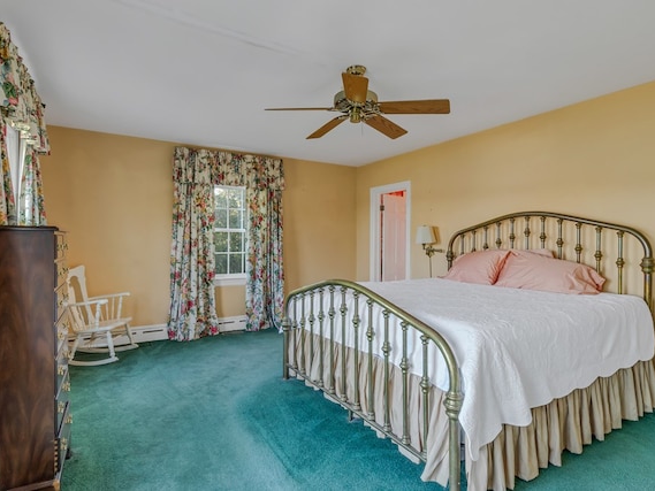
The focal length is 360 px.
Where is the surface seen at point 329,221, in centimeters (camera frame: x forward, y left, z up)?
(580, -4, 39)

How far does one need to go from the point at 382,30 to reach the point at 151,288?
12.6ft

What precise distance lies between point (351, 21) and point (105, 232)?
3619 millimetres

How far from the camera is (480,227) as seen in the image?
13.2 ft

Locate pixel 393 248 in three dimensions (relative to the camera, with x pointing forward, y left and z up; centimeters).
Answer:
(591, -107, -5)

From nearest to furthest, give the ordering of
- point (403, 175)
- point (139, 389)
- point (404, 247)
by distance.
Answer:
point (139, 389) < point (403, 175) < point (404, 247)

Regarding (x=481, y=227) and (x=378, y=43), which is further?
(x=481, y=227)

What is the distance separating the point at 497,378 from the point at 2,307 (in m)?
2.24

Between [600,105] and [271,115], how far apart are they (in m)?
2.91

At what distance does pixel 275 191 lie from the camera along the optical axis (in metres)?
5.16

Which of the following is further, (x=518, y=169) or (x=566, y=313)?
(x=518, y=169)

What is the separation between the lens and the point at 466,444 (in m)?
1.59

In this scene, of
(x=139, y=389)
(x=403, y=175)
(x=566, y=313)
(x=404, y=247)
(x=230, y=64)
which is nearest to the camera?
(x=566, y=313)

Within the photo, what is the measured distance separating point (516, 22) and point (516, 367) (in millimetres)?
1883

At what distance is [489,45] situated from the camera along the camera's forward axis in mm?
2279

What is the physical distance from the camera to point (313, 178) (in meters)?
5.61

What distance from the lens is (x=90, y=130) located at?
13.4 ft

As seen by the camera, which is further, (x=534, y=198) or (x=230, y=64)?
(x=534, y=198)

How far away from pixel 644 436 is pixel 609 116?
2431 millimetres

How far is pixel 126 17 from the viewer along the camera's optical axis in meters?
2.04

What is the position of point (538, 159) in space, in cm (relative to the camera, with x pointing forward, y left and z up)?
(352, -205, 84)

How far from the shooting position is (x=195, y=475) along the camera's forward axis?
1935mm

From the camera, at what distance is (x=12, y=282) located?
63.6 inches
